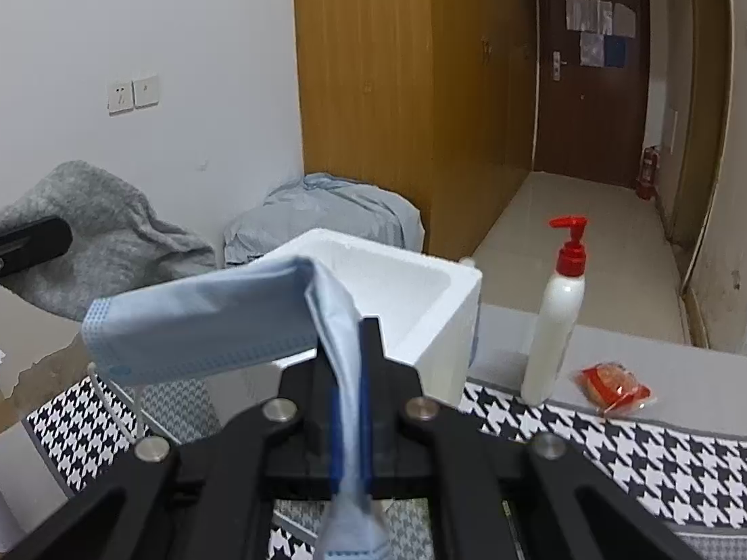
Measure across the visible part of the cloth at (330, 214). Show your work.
Real size ≈ 66.8 cm
Edge pixels: (233, 222), (416, 208)
Apparent size = √((416 − 233)² + (222 − 208)²) = 184 px
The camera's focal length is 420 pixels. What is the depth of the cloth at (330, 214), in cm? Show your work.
Distance = focal length × real size ÷ apparent size = 420 × 66.8 ÷ 184 = 152.5 cm
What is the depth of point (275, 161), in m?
1.638
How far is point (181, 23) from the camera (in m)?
1.128
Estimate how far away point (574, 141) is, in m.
3.307
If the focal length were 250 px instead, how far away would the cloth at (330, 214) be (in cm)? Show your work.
Distance = focal length × real size ÷ apparent size = 250 × 66.8 ÷ 184 = 90.8 cm
